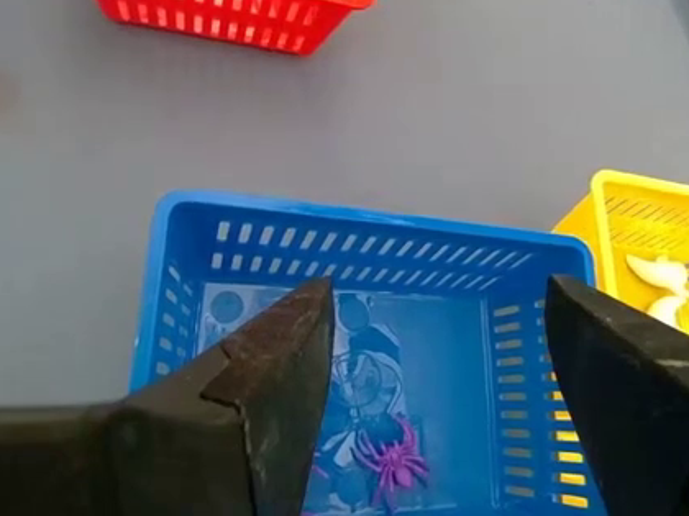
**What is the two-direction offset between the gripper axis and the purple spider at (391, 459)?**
Move the gripper 9 millimetres left and 101 millimetres down.

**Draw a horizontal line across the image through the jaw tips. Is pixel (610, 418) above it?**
No.

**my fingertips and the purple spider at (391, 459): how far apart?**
Looks like 118 millimetres.

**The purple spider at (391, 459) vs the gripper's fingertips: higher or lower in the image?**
The purple spider at (391, 459) is lower in the image.

